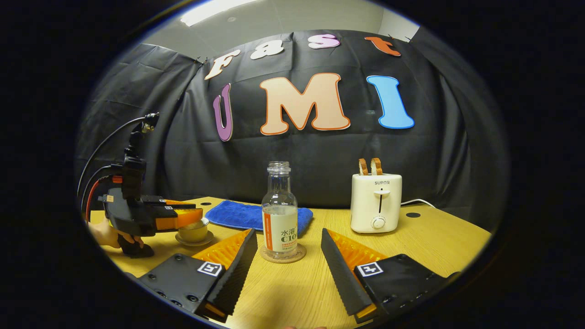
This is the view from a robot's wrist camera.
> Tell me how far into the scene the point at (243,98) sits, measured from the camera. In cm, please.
57.9 cm.
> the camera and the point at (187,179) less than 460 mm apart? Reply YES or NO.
NO.
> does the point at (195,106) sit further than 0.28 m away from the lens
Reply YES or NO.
YES.
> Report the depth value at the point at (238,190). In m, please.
0.657 m.
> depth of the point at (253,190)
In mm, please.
626 mm.
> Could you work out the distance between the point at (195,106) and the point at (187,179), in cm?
51.3 cm.
